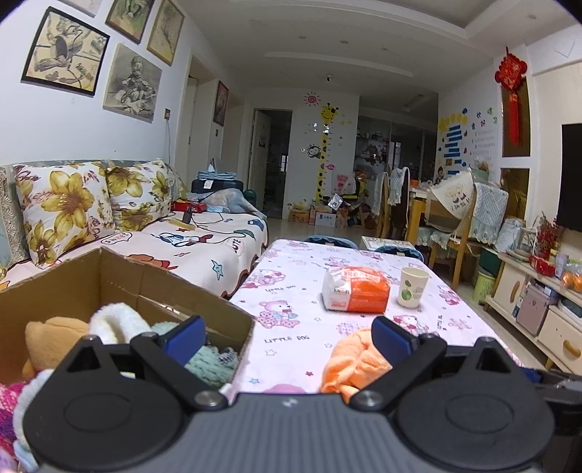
The distance from the cartoon-printed sofa cover at 116,238 to the surface at 338,166 is 3.52 m.
Weighing the cartoon-printed sofa cover at 116,238 against the surface at 349,278 for camera distance, the nearer is the surface at 349,278.
The camera is separated from the surface at 338,166 by 3.90 m.
In camera coordinates, the surface at 446,223 has a depth of 1.71 m.
Seen from the camera, the surface at 199,108 lies at a depth of 2.55 m.
The 3D distance between the surface at 435,98 and the surface at 349,278 comes to 3.54 m.
Looking at the surface at 294,398 and the surface at 356,360, the one further back is the surface at 356,360.
